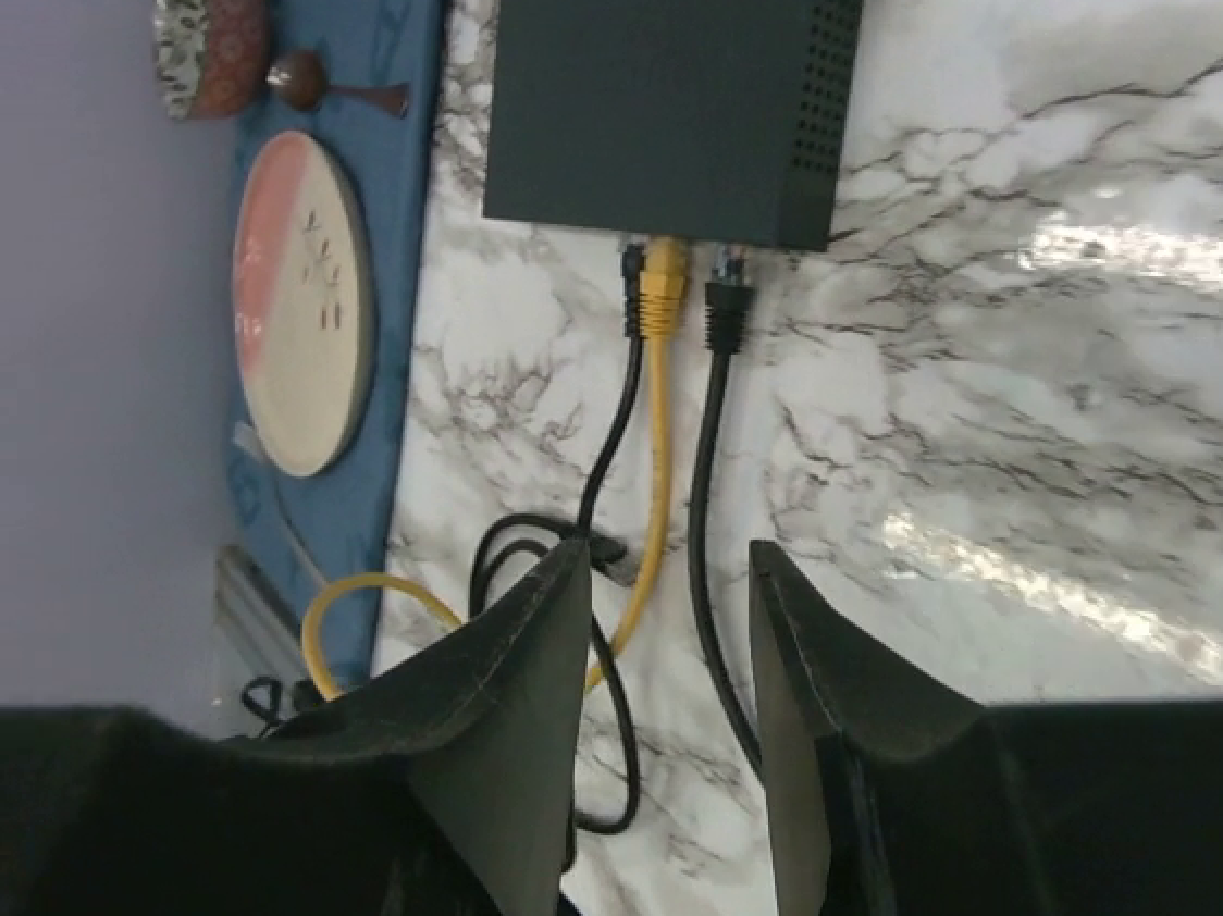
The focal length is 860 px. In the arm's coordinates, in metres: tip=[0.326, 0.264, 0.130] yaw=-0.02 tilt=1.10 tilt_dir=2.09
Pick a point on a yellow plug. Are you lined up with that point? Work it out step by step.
Yellow plug: at (664, 279)
Going straight down, the gripper lands at: (981, 514)
Error right in the image ~ -0.101 m
Error up in the image ~ 0.075 m
Image right, in the arm's axes = (cos(yaw), sin(yaw)) = (cos(-0.02), sin(-0.02)) = (1.000, -0.020)
Image up, in the arm's axes = (-sin(yaw), cos(yaw)) = (0.020, 1.000)
Move = error right * image right + error up * image up = -0.101 * (1.000, -0.020) + 0.075 * (0.020, 1.000) = (-0.100, 0.077) m
Target = tip + move = (0.326, 0.264) + (-0.100, 0.077) = (0.226, 0.341) m
Length of the move = sqrt((-0.100)**2 + 0.077**2) = 0.126 m
Lined up (within 0.02 m)? 0.126 >= 0.02, so no
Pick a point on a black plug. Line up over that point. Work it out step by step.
Black plug: at (730, 290)
Going straight down, the gripper lands at: (981, 514)
Error right in the image ~ -0.072 m
Error up in the image ~ 0.068 m
Image right, in the arm's axes = (cos(yaw), sin(yaw)) = (cos(-0.02), sin(-0.02)) = (1.000, -0.020)
Image up, in the arm's axes = (-sin(yaw), cos(yaw)) = (0.020, 1.000)
Move = error right * image right + error up * image up = -0.072 * (1.000, -0.020) + 0.068 * (0.020, 1.000) = (-0.071, 0.069) m
Target = tip + move = (0.326, 0.264) + (-0.071, 0.069) = (0.255, 0.333) m
Length of the move = sqrt((-0.071)**2 + 0.069**2) = 0.099 m
Lined up already (within 0.02 m)? 0.099 >= 0.02, so no
